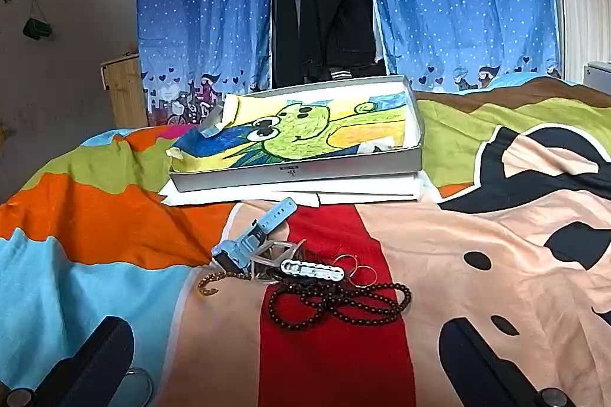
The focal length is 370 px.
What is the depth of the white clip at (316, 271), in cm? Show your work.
True size ≈ 6.2 cm
Endpoints: (278, 265), (343, 276)
Apparent size = sqrt((343 - 278)^2 + (276 - 265)^2) = 66 px
Depth = focal length * true size / apparent size = 370 * 6.2 / 66 = 34.8 cm
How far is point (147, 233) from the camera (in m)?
0.429
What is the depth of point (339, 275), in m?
0.326
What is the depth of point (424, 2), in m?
1.020
